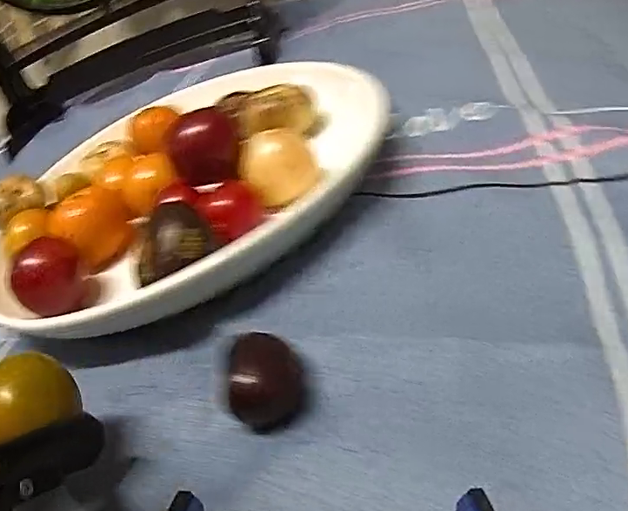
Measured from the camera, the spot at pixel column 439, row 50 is 39 centimetres away.
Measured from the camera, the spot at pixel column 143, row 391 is 20 centimetres away.
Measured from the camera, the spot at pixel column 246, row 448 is 17 centimetres away.
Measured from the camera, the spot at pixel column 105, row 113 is 54 centimetres away.
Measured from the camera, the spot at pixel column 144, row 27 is 122 centimetres away.
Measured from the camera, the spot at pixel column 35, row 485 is 12 centimetres away.
